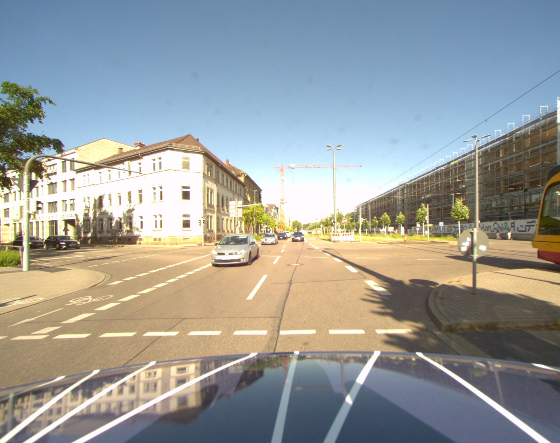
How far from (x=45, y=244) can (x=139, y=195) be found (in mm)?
11407

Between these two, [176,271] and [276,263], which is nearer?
[176,271]

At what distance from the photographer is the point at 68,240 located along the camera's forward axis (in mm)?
25207

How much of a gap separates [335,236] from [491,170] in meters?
49.8

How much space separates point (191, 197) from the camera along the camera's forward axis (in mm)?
31718

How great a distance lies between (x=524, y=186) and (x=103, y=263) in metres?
19.3

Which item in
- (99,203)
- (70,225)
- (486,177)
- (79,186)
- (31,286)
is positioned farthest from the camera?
(486,177)

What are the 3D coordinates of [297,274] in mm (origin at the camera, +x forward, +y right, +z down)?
(8938, 687, 2021)

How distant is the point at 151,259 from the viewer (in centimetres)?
1553

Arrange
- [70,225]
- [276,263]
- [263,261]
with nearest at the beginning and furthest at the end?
1. [276,263]
2. [263,261]
3. [70,225]

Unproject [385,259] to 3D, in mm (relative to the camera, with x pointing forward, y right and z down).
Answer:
(12142, 5623, 2013)

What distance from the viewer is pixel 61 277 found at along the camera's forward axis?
10138 mm

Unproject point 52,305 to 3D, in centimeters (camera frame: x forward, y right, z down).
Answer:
(654, -584, 218)

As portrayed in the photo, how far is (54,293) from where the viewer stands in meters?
7.58

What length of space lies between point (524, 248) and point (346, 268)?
239 inches

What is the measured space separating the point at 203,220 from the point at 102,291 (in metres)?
24.8

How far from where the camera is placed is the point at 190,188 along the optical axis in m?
31.9

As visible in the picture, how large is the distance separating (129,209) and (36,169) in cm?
1005

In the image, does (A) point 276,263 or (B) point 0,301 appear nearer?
(B) point 0,301

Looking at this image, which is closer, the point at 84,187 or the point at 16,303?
the point at 16,303

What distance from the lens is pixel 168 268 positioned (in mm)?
11747

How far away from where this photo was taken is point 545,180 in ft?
22.4

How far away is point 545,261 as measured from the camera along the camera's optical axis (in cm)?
668
